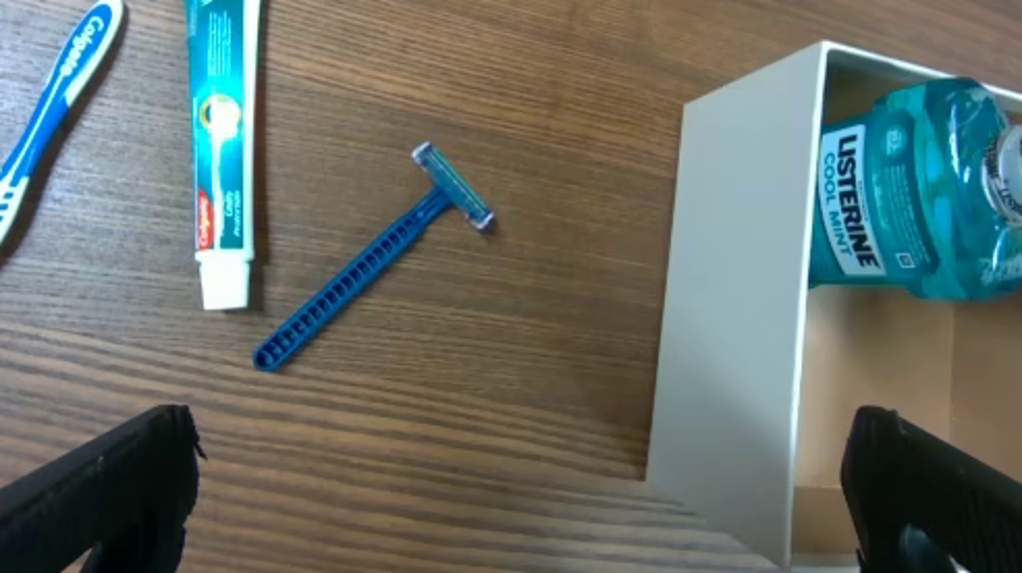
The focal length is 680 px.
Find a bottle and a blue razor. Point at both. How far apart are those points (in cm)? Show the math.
Bottle: at (942, 181), depth ≈ 21.9 cm
Blue razor: at (451, 192), depth ≈ 28.9 cm
Gap in the image plane ≈ 16.7 cm
Depth gap = 28.9 - 21.9 = 7.0 cm
Distance = √(gap in the image plane² + depth gap²) = √(16.7² + 7.0²) = 18.1 cm
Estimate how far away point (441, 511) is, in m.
0.286
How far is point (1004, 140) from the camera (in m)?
0.203
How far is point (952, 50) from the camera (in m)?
0.400
